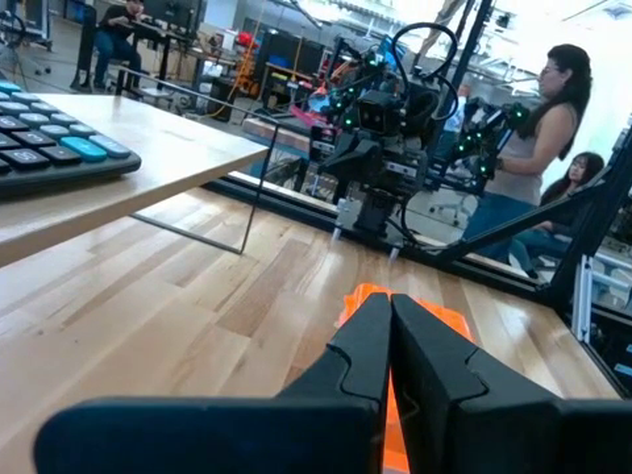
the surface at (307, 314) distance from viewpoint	0.491 m
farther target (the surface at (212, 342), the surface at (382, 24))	the surface at (382, 24)
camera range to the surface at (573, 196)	0.688 m
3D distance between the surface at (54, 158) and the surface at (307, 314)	0.313 m
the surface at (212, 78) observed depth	4.025 m
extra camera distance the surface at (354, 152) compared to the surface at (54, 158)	0.379 m
